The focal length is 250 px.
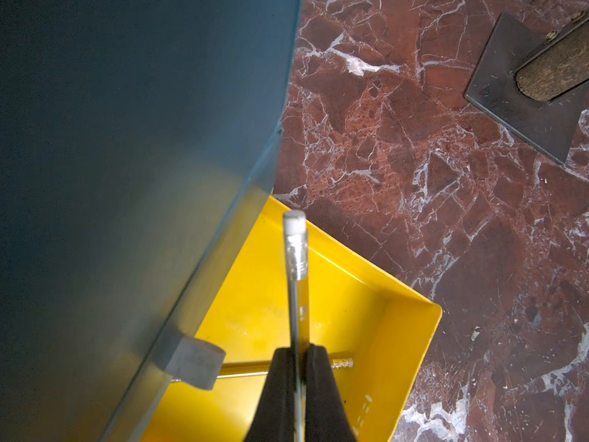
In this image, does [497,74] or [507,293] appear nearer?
[507,293]

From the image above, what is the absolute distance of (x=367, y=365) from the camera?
21.7cm

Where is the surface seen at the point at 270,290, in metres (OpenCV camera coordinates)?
(-0.021, 0.058, 0.222)

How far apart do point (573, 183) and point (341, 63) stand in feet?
1.023

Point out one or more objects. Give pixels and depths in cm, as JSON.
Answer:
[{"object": "open yellow tier", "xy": [387, 344], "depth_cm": 20.5}, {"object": "yellow pencil", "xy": [297, 267], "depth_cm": 7.6}]

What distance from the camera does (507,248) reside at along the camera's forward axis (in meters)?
0.265

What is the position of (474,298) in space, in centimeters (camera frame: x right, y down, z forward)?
(18.6, 7.5, 25.1)

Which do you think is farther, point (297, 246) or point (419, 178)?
point (419, 178)

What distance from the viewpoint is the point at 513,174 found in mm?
282

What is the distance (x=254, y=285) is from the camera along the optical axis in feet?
0.723

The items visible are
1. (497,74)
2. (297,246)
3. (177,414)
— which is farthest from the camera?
(497,74)

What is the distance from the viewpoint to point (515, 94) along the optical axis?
0.298m

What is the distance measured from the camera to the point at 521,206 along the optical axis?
277 mm

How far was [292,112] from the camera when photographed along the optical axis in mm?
259

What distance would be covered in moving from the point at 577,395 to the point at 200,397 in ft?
1.221

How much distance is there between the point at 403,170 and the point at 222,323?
0.229 metres

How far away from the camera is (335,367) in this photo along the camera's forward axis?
0.220 meters

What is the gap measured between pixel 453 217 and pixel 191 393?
0.294m
